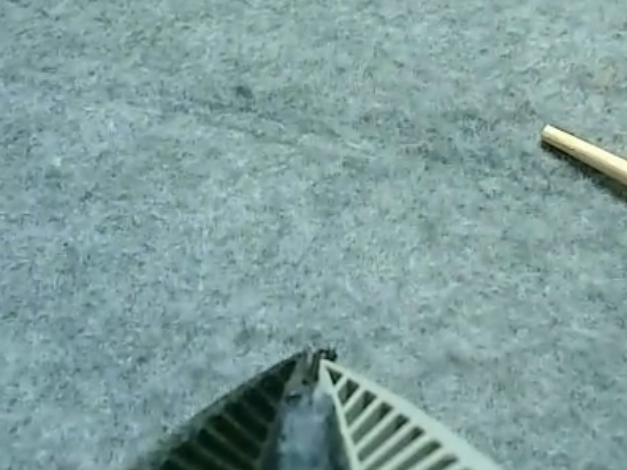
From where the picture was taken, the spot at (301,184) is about 8.0 inches away.
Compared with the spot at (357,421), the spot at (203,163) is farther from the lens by 4.1 inches.
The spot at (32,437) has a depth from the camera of 7.0 inches.
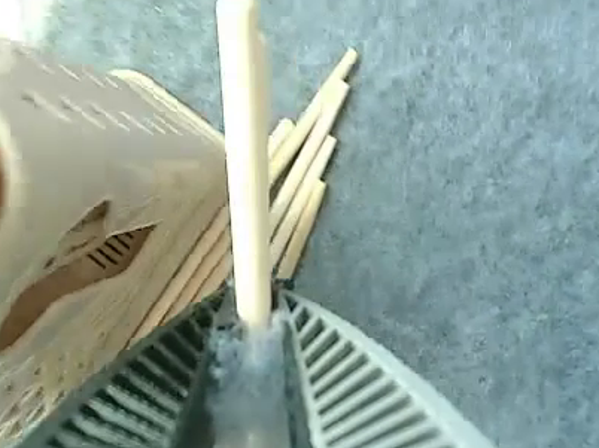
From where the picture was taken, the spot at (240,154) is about 4.5 inches away.
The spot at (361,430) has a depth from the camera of 3.7 inches.
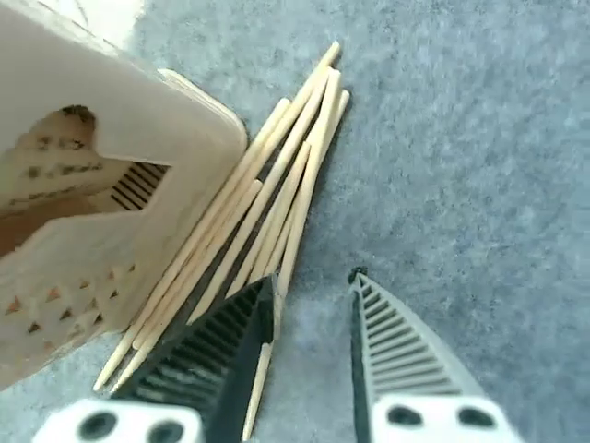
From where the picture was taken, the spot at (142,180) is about 6.2 inches away.
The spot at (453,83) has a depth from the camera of 7.8 inches.
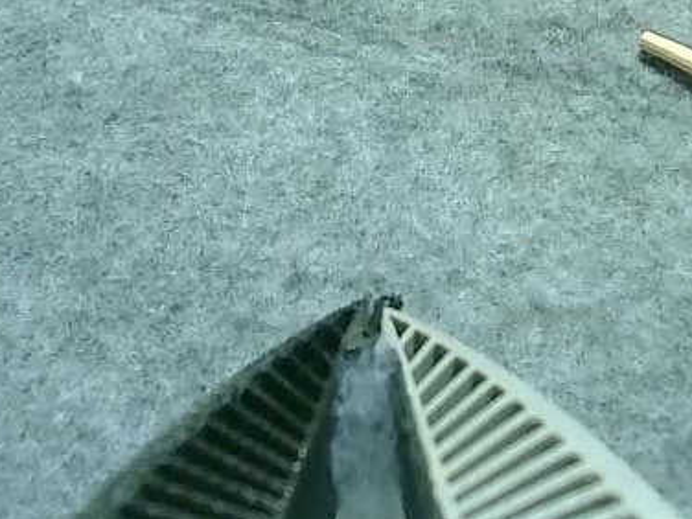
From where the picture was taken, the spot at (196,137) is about 8.1 inches away.
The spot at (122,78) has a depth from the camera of 8.6 inches.
